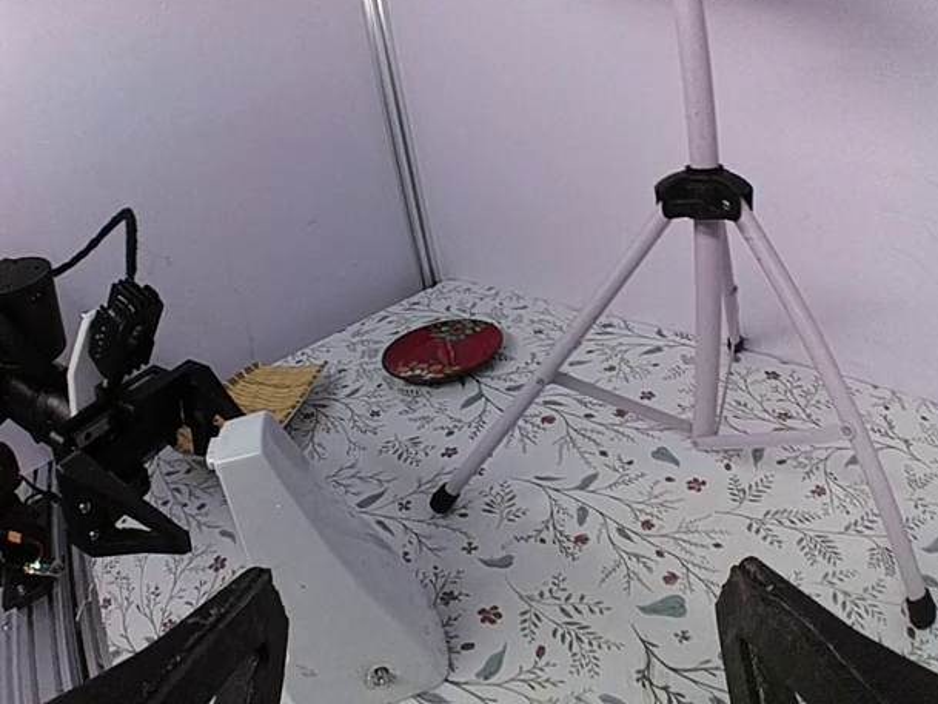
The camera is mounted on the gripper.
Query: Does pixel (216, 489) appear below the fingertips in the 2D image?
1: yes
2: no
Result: 2
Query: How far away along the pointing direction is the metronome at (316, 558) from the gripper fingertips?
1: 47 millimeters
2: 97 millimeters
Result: 2
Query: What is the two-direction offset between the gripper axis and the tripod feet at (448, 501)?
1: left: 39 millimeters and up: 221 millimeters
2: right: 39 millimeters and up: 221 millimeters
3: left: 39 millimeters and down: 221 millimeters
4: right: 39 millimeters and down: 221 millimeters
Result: 3
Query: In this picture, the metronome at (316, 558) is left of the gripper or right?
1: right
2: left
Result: 2
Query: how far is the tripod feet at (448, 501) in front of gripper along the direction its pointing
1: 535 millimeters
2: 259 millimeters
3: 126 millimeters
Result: 2
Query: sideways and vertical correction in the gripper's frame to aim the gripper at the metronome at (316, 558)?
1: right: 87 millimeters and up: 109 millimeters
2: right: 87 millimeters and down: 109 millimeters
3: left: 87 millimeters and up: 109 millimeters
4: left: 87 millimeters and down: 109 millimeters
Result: 4
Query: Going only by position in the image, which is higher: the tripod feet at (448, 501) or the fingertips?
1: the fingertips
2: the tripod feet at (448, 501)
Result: 2
